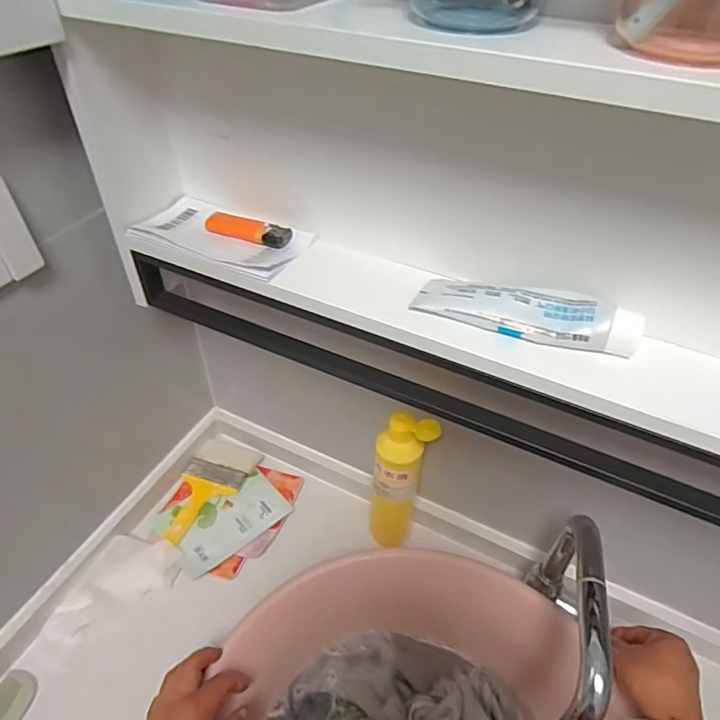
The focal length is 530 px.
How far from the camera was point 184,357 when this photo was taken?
2.384 ft

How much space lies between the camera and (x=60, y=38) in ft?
1.28

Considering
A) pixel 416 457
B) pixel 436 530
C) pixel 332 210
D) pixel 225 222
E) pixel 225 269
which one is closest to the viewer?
pixel 225 269

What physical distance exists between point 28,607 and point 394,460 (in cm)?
45.0

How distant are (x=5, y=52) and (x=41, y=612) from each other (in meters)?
0.58

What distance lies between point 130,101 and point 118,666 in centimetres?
60.4

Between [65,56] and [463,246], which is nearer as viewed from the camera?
[65,56]

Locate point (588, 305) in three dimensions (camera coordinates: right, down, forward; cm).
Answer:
(16.8, -4.0, 39.2)

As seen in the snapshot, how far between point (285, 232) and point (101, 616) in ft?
1.64

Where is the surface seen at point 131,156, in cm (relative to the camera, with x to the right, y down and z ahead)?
(-20.9, -18.6, 48.9)

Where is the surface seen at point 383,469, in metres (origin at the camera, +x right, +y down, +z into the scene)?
(0.027, 0.122, 0.598)

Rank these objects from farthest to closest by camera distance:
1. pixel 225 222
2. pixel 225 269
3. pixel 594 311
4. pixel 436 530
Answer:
pixel 436 530
pixel 225 222
pixel 225 269
pixel 594 311

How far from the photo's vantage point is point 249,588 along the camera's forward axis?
67.7 centimetres

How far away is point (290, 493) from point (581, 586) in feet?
1.38

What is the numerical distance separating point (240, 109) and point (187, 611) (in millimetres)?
579

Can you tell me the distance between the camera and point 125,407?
681mm

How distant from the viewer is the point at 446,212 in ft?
2.13

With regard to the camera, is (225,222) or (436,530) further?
(436,530)

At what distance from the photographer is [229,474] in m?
0.77

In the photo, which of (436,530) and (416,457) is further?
(436,530)

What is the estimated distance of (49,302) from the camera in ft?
1.74

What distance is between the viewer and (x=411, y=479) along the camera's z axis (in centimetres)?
59.7

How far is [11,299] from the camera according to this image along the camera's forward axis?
0.49 m
